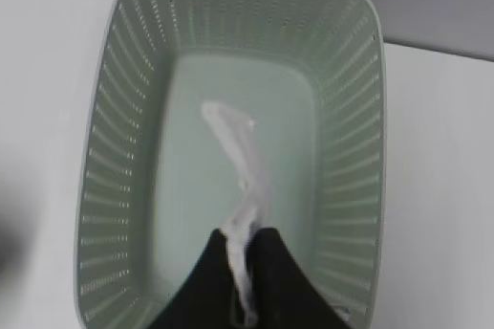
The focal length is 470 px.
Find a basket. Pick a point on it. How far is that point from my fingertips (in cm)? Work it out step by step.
Where the fingertips would meet: at (246, 266), depth ≈ 12.1 cm
Basket: at (96, 175), depth ≈ 25.2 cm
Ahead = object depth − fingertip depth = 25.2 − 12.1 = 13.1 cm
Right of the fingertips ≈ -8.2 cm
Down from the fingertips ≈ -2.1 cm
Total distance = √(ahead² + right² + down²) = √(13.1² + (-8.2)² + (-2.1)²) = 15.6 cm
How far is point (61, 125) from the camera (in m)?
0.313
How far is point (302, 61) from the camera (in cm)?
33.8
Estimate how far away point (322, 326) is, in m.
0.077
